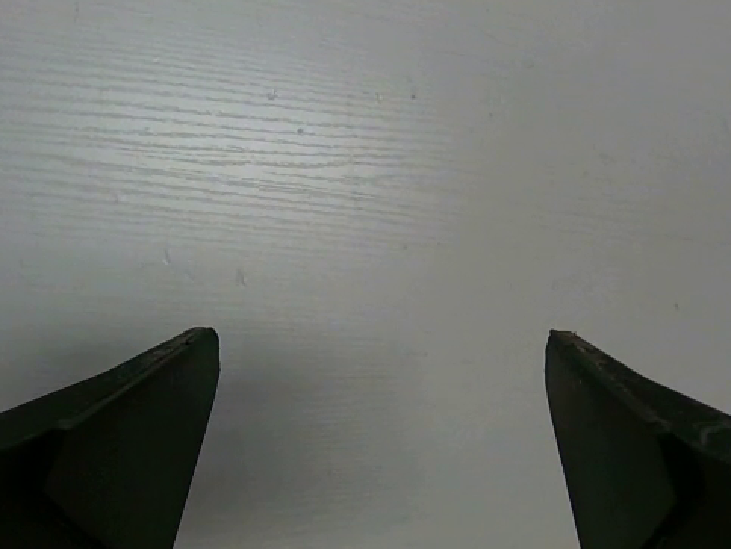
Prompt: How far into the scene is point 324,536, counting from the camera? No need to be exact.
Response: It's roughly 0.29 metres from the lens.

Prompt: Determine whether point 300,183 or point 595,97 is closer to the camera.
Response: That would be point 300,183.

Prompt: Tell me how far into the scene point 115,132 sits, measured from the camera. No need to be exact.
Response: It's 0.25 metres away.

